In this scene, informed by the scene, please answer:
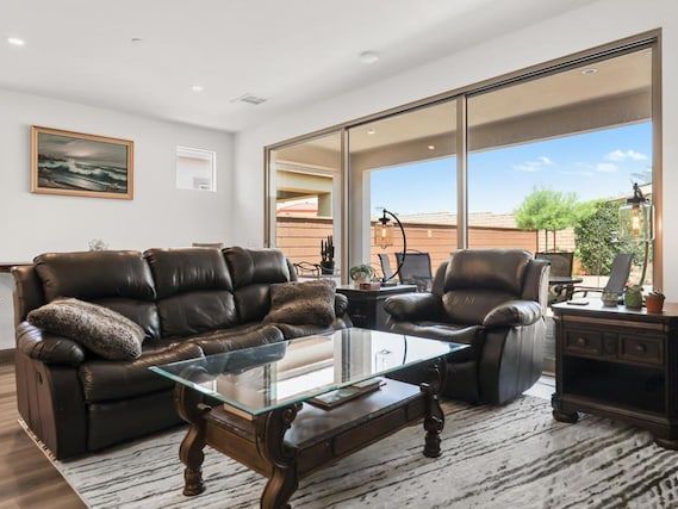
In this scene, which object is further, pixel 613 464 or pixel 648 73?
pixel 648 73

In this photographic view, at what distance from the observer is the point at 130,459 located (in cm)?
237

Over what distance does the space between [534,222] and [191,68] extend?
358 centimetres

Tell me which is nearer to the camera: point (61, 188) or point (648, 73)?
point (648, 73)

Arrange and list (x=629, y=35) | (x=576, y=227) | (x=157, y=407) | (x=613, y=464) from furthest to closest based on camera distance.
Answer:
1. (x=576, y=227)
2. (x=629, y=35)
3. (x=157, y=407)
4. (x=613, y=464)

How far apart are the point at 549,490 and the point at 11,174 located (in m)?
5.90

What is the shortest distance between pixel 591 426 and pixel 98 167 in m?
5.83

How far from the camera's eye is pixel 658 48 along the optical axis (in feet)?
10.3

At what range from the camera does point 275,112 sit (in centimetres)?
623

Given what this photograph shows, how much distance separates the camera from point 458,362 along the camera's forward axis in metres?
3.04

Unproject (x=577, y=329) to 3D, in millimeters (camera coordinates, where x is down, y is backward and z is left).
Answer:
(446, -2769, -1417)

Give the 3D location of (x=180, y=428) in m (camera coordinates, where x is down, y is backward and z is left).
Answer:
(1.01, -2.78, 0.92)

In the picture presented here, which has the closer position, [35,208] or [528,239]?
[528,239]

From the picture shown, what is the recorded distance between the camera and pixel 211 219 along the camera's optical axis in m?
7.01

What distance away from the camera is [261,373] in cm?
212

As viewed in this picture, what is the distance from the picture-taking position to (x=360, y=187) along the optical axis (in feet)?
18.4

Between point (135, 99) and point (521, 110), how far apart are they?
169 inches

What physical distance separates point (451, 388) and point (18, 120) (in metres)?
5.39

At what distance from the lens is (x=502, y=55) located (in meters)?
3.98

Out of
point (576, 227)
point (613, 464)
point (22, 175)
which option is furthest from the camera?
point (22, 175)

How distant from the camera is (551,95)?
3957 millimetres

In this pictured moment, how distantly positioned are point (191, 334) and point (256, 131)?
4.09 metres

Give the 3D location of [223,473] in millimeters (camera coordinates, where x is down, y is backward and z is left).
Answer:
(1012, -2195, 532)
